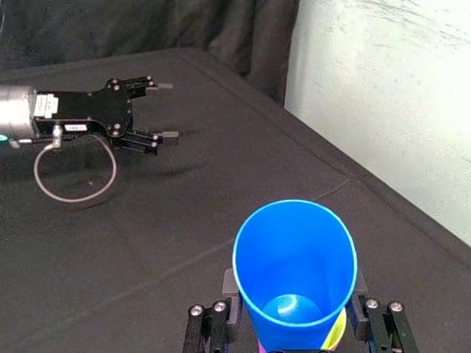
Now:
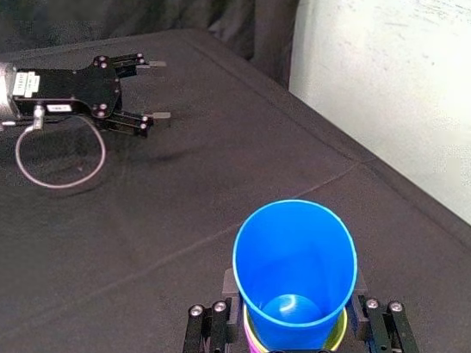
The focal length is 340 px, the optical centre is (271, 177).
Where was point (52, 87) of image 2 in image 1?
[69, 108]
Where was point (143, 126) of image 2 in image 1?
[154, 144]
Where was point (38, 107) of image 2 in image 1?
[56, 126]
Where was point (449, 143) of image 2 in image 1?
[435, 157]
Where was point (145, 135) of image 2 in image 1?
[155, 153]
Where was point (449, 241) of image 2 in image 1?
[435, 250]
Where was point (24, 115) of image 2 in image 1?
[42, 134]
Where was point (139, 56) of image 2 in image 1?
[148, 78]
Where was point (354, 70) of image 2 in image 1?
[345, 87]
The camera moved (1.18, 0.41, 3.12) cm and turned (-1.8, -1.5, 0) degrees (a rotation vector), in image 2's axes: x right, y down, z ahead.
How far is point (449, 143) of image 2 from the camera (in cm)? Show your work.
In image 1: (435, 157)
Lens distortion: small
With the camera's turn undone = (435, 157) rotated by (1.8, 1.5, 0) degrees = (447, 146)
Disparity in y = 146 − 143 = 3 px, too small to triangulate
Depth by eye ≈ 67.5 cm
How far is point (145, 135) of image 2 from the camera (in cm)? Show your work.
In image 1: (155, 153)
Lens distortion: small
With the camera's turn undone = (155, 153) rotated by (1.8, 1.5, 0) degrees = (165, 142)
Disparity in x = 165 − 145 = 20 px
Pixels from centre = 165 − 271 = -106 px
Depth = (focal length × move right − pixels from centre × move ahead) / disparity = (340 × 1.18 − (-106) × 3.12) / 20 = (401.2 − (-330.72)) / 20 = 731.92 / 20 = 36.6 cm
